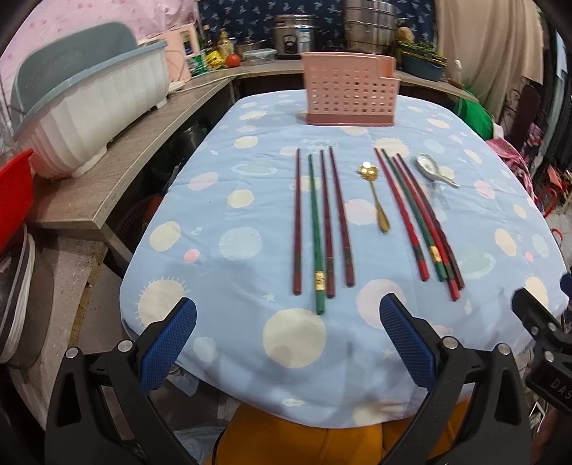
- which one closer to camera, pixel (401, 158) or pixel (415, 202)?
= pixel (415, 202)
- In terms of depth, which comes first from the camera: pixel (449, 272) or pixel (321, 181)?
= pixel (449, 272)
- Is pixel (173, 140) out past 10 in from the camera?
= yes
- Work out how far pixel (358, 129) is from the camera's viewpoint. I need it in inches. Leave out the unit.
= 14.9
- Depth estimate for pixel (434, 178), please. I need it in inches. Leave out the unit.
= 10.8
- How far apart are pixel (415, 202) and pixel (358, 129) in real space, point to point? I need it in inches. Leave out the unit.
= 8.0
